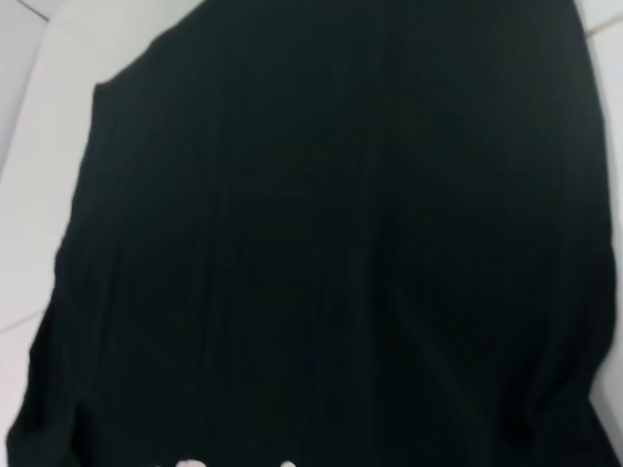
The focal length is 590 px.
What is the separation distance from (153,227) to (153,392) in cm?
15.3

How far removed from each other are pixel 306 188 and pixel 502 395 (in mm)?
194

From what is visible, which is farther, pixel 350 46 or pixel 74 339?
pixel 74 339

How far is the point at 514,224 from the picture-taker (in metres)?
0.277

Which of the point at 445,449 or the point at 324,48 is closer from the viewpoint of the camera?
the point at 445,449

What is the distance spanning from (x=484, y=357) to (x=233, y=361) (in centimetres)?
17.3

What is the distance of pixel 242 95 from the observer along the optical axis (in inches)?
19.42

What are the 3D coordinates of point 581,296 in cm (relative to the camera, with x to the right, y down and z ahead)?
(10.8, 2.5, 24.3)

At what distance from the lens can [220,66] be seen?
541mm

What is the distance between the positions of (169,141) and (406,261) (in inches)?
12.64

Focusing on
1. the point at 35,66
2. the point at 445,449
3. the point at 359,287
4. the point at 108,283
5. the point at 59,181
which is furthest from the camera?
the point at 35,66

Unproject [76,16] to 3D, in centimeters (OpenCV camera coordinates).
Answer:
(-37.4, -34.1, 92.7)

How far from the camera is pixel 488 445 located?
0.243 m

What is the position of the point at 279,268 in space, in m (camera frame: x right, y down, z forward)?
(-0.024, 0.021, 0.378)

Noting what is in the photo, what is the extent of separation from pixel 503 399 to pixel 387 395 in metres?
0.060

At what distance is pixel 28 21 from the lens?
38.73 inches

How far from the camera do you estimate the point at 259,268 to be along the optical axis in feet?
1.287

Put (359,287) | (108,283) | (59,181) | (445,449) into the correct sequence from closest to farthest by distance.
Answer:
(445,449), (359,287), (108,283), (59,181)

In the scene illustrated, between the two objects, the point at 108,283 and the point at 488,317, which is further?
the point at 108,283

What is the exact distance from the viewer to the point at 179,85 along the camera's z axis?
1.917 ft

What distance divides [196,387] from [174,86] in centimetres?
32.7

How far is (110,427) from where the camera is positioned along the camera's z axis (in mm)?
439

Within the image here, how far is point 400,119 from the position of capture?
35.6cm
